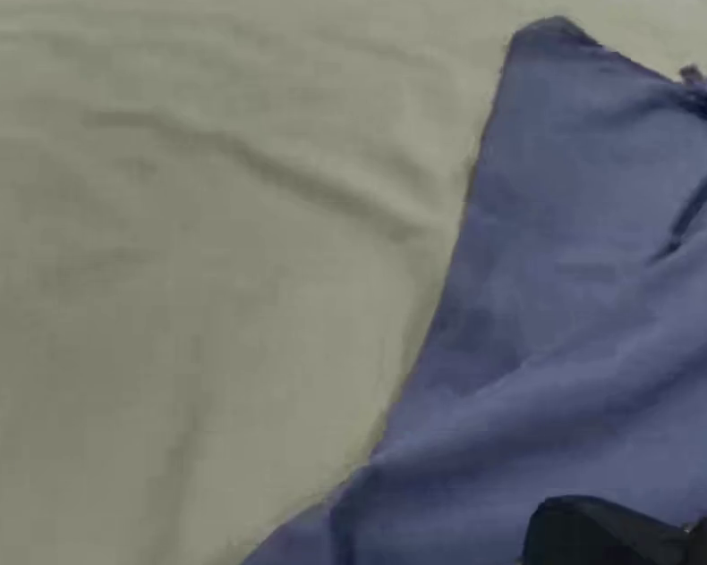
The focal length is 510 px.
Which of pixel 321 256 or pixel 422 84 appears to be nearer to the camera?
pixel 321 256

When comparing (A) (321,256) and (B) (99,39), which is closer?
(A) (321,256)

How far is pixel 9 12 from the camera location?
39.7 centimetres

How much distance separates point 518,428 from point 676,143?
257 mm

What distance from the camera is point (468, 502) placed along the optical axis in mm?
153

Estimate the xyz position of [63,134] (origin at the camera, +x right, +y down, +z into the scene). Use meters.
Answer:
(-0.169, -0.088, 0.257)

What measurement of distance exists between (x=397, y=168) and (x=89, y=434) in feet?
0.631

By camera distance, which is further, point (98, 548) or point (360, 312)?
point (360, 312)

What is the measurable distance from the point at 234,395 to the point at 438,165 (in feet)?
0.539

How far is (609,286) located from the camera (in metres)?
0.212

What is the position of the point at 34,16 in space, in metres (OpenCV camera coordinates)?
(-0.304, -0.266, 0.385)

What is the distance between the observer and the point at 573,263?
0.221 m

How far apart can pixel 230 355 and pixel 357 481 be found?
0.066 meters

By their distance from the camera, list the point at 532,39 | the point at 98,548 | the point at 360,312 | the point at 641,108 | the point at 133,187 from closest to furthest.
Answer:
the point at 98,548
the point at 360,312
the point at 133,187
the point at 641,108
the point at 532,39

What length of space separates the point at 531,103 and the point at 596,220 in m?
0.115

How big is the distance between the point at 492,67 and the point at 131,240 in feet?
0.953

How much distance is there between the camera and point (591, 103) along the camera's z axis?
1.055 feet

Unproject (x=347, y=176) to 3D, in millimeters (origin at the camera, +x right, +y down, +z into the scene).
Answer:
(-2, -53, 252)

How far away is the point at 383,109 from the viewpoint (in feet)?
0.979

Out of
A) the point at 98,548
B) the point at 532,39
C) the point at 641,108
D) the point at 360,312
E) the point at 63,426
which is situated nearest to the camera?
the point at 98,548

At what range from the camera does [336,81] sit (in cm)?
31.7

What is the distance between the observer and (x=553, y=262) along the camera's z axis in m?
0.221

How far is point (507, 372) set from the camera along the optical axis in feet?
0.606
